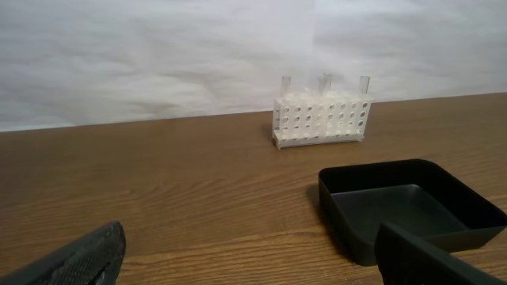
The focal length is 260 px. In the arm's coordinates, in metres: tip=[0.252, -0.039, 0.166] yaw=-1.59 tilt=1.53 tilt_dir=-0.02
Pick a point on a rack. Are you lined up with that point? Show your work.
Rack: pixel (322, 119)
Where the gripper would land if it went straight down: below the image
Offset right in the image ≈ 0.130 m
Offset up in the image ≈ 0.384 m
Image right, in the arm's axes = (cos(yaw), sin(yaw)) = (cos(-1.59), sin(-1.59)) = (-0.019, -1.000)
Image up, in the arm's axes = (-sin(yaw), cos(yaw)) = (1.000, -0.019)
Move = offset right × image right + offset up × image up = 0.130 × (-0.019, -1.000) + 0.384 × (1.000, -0.019) = (0.382, -0.137) m
Target = tip + move = (0.252, -0.039) + (0.382, -0.137) = (0.634, -0.176) m
Distance to move = √(0.382² + (-0.137)²) = 0.406 m
Lined up (within 0.02 m)? 0.406 ≥ 0.02, so no
